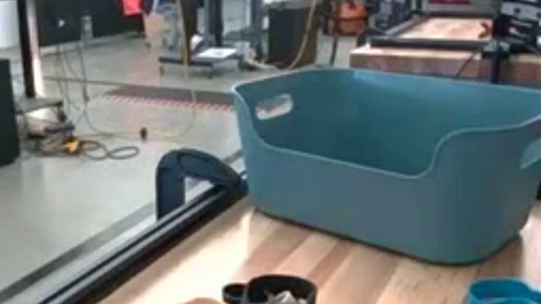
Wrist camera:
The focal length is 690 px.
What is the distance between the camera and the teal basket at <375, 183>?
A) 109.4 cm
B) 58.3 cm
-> B) 58.3 cm
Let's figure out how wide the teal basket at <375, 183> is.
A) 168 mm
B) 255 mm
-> B) 255 mm
